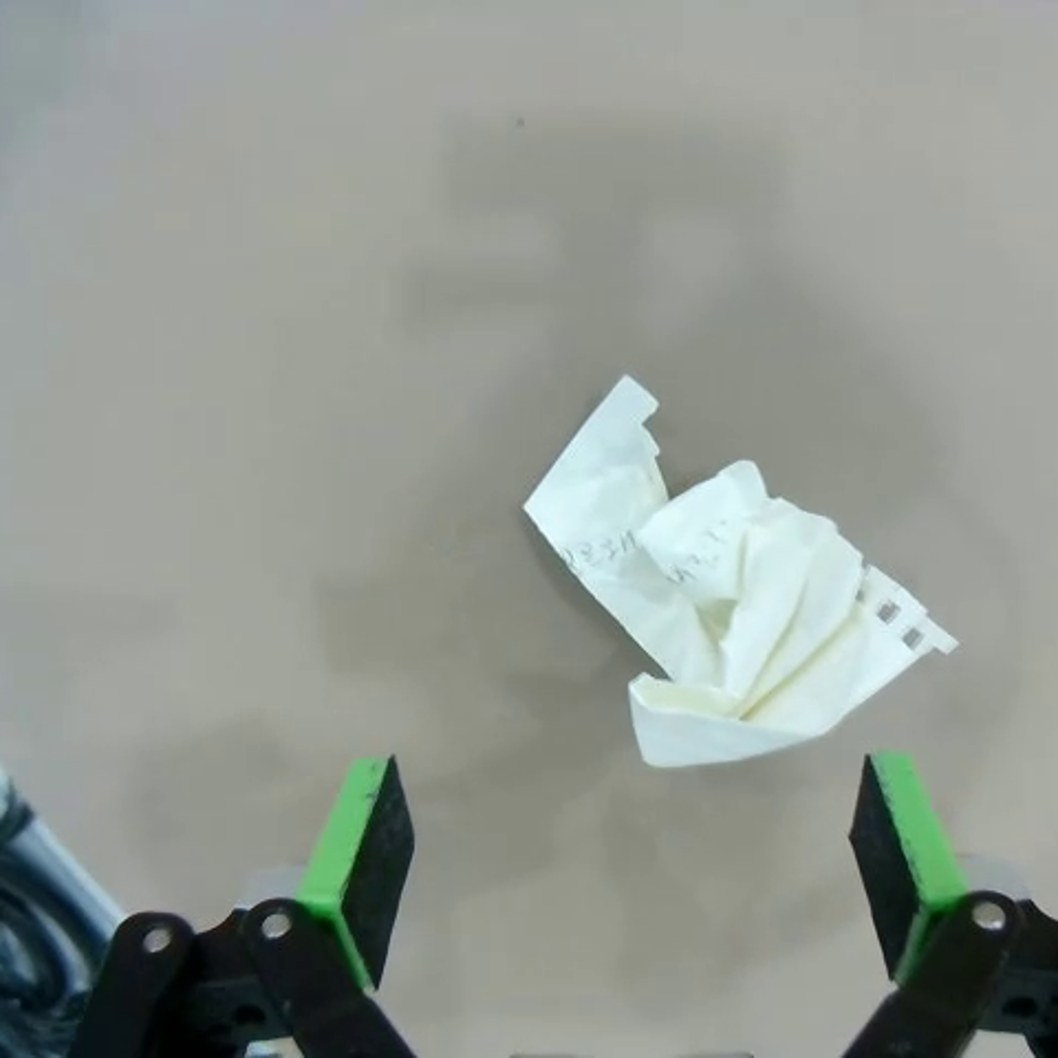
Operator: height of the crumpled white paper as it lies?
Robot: 2.9 centimeters.
